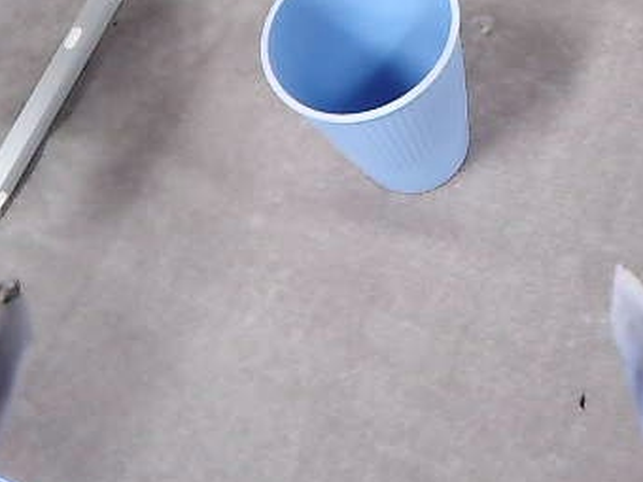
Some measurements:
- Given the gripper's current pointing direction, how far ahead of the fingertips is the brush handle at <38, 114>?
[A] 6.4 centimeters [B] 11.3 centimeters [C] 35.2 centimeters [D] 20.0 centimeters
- C
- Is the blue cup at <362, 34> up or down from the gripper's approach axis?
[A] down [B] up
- A
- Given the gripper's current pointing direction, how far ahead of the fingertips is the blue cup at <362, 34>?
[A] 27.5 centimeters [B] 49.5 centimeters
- A
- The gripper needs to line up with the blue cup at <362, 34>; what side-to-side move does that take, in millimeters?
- right by 16 millimeters
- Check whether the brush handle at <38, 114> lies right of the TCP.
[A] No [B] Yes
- A
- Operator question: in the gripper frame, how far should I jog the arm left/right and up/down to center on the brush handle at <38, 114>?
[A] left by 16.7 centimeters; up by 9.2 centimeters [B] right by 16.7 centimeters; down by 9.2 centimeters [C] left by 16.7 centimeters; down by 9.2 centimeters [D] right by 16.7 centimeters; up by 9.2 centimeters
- C
